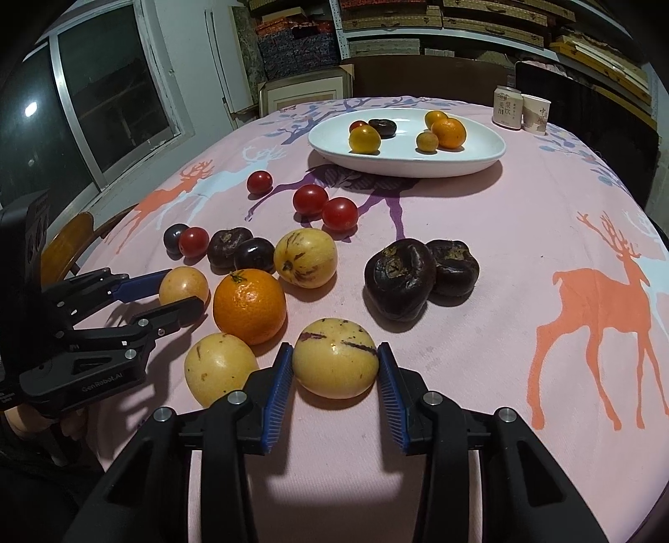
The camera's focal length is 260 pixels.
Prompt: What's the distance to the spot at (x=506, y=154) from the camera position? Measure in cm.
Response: 28.0 cm

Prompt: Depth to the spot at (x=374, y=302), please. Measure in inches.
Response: 5.7 in

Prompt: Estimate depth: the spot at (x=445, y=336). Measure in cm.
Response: 13.4 cm

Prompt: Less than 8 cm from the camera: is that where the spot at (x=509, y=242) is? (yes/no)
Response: no

